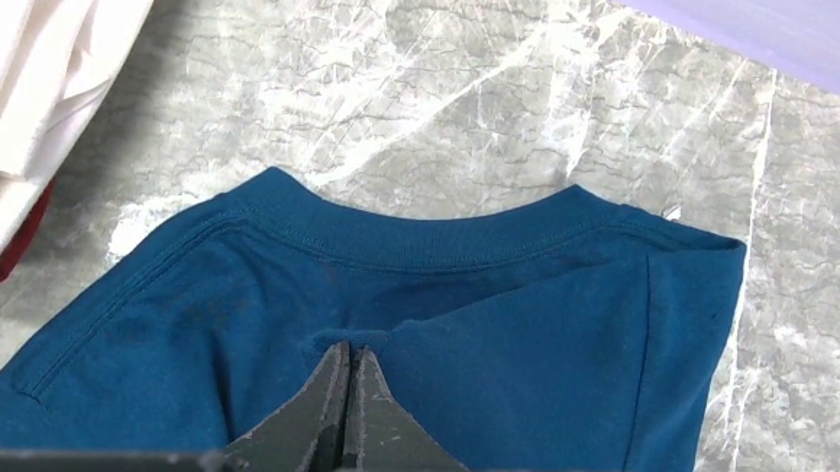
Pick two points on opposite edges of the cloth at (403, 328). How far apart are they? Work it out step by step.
Actual size ≈ 29.1 cm
Opposite edges: (75, 300), (719, 356)
Size in pixels = √((719 − 75)² + (356 − 300)²) = 646 px
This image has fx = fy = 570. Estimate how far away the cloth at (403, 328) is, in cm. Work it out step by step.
Depth = focal length × actual size / size in pixels = 570 × 29.1 / 646 = 25.7 cm
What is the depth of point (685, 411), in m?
0.27
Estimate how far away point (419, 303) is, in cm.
25.5
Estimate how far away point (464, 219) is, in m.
0.26
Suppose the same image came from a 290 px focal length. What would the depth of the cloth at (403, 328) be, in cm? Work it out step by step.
Depth = focal length × actual size / size in pixels = 290 × 29.1 / 646 = 13.1 cm
